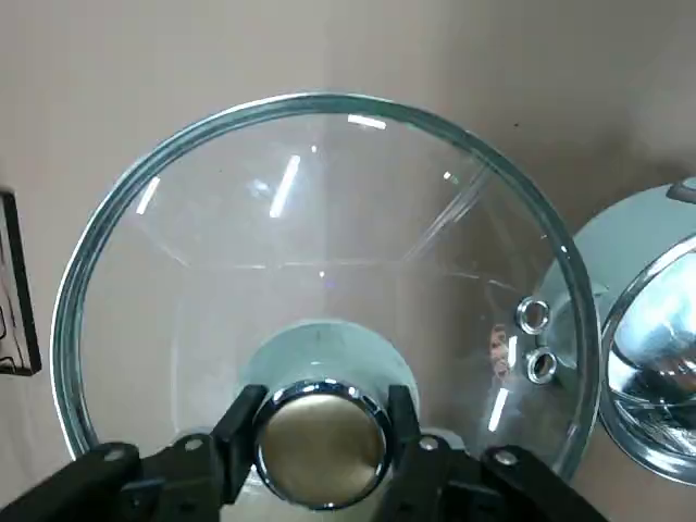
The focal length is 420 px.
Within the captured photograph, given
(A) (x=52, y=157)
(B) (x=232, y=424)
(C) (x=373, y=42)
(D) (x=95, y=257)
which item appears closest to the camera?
(B) (x=232, y=424)

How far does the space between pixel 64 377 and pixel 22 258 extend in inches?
15.87

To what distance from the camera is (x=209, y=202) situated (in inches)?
8.14

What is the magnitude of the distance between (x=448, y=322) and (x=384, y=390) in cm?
27.0

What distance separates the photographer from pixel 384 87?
1.332ft

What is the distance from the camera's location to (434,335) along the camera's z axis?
0.40m

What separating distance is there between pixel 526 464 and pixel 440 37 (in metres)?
0.39

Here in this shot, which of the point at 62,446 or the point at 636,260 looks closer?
the point at 636,260

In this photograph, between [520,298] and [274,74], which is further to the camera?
[274,74]

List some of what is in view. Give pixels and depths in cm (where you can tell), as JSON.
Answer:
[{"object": "brown desk", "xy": [163, 64], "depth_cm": 41.5}, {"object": "dark rack", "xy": [16, 286], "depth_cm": 49.9}, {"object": "clear glass lid", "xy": [325, 218]}, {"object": "shiny steel pot", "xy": [653, 358], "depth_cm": 36.5}]

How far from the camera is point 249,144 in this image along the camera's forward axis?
7.59 inches

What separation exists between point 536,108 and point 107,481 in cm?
43.4

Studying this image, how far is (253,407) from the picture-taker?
13.1cm

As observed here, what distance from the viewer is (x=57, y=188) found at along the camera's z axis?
460 millimetres

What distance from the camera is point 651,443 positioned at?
1.184ft

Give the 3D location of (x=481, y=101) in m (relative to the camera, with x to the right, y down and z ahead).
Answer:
(0.126, -0.159, 0.402)

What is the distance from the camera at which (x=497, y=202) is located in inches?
8.20

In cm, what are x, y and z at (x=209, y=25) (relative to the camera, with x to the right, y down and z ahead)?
(-13.5, -23.2, 40.1)
